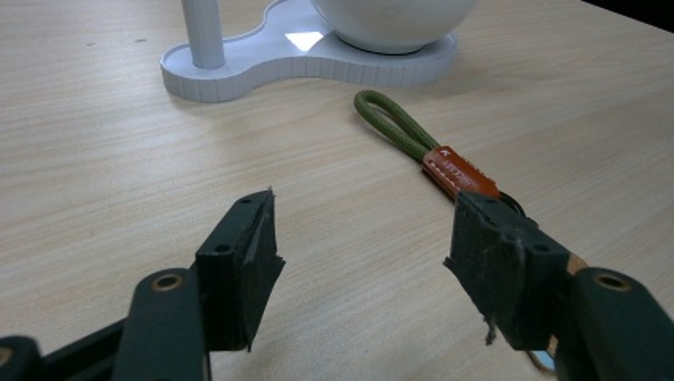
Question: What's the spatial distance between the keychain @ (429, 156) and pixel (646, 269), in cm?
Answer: 11.1 cm

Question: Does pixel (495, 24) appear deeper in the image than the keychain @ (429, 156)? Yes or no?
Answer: yes

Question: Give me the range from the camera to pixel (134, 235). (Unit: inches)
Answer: 5.4 in

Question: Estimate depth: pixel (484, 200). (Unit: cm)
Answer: 9.2 cm

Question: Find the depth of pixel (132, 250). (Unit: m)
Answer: 0.133 m

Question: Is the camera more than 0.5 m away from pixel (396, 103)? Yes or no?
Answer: no

